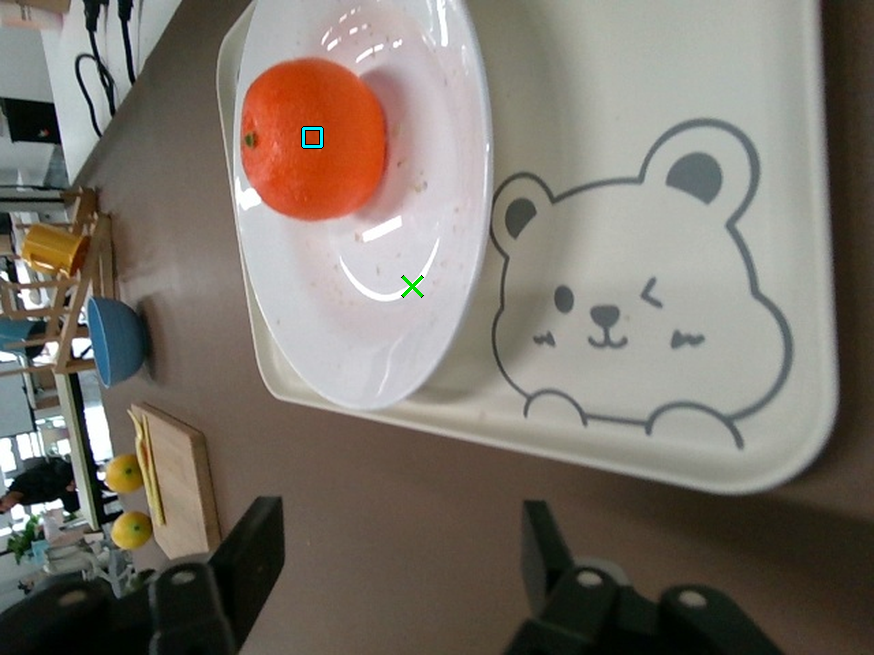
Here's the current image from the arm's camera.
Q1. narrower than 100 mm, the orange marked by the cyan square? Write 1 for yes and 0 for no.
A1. 1

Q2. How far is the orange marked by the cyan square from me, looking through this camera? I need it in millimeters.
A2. 209

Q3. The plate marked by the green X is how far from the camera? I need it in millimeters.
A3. 262

